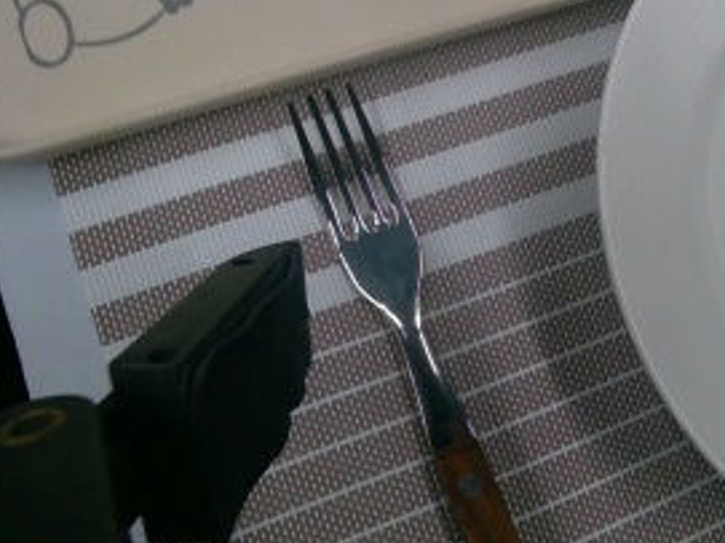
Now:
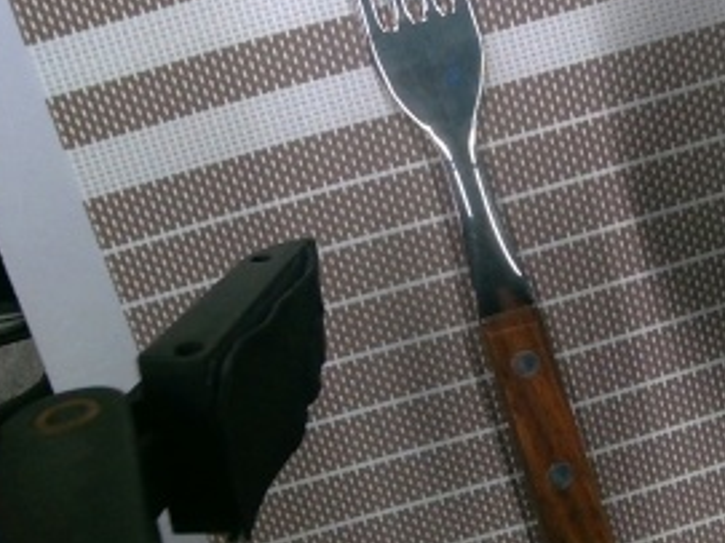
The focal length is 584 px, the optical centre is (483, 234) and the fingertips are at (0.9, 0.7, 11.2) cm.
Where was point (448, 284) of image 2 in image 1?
[406, 427]
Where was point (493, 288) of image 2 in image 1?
[443, 425]
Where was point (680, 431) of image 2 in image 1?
[595, 540]
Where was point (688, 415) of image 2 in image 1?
[599, 525]
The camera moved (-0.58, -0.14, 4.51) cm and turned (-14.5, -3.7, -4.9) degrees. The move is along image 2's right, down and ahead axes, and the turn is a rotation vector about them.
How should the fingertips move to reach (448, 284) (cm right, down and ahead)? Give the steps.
Match in image 1: (406, 427)
Lens distortion: small
Corrected for the turn = (406, 427) rotated by (14.5, 3.7, 4.9) degrees = (438, 267)
Parallax in y = 267 − 284 = -17 px
Pixels from centre = 267 − 234 = 33 px
Depth = (focal length × move down − pixels from centre × move ahead) / parallax = (584 × (-0.14) − 33 × 4.51) / (-17) = (-81.76 − 148.83) / (-17) = -230.59 / (-17) = 13.6 cm
Right of the camera = (x − centre x) × depth / focal length = (448 − 483) × 13.6 / 584 = -0.8 cm
Down from the camera = (y − centre y) × depth / focal length = (284 − 234) × 13.6 / 584 = 1.2 cm
Offset = (right, down, depth) − fingertips = (-0.8, 1.2, 13.6) − (0.9, 0.7, 11.2) = (-1.7, 0.5, 2.4) cm
Would the fingertips close on that exact spot? no
